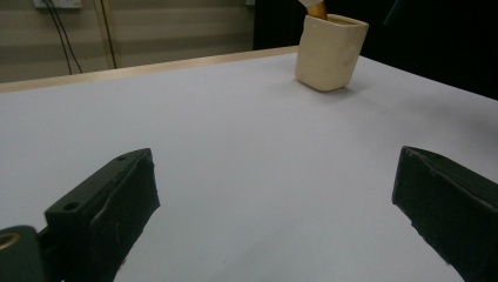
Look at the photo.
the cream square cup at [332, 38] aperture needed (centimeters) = 9.4
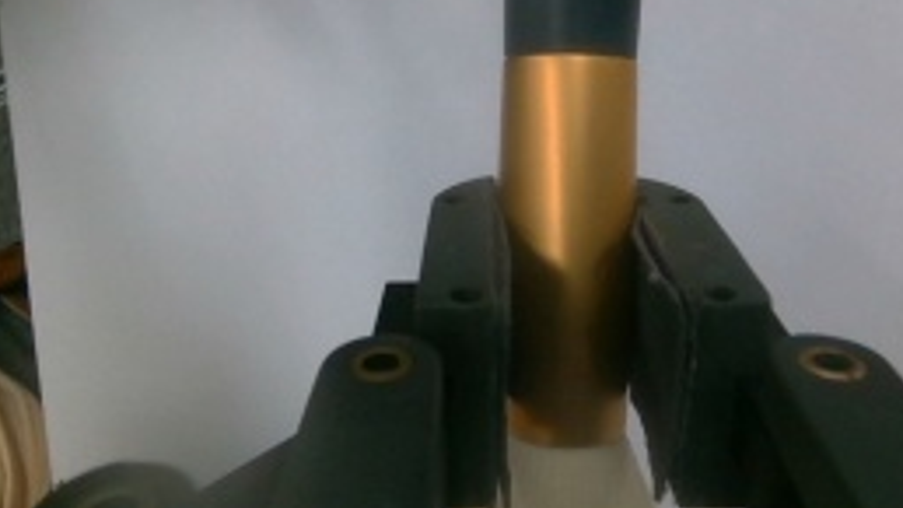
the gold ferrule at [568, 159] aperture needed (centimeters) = 1.3
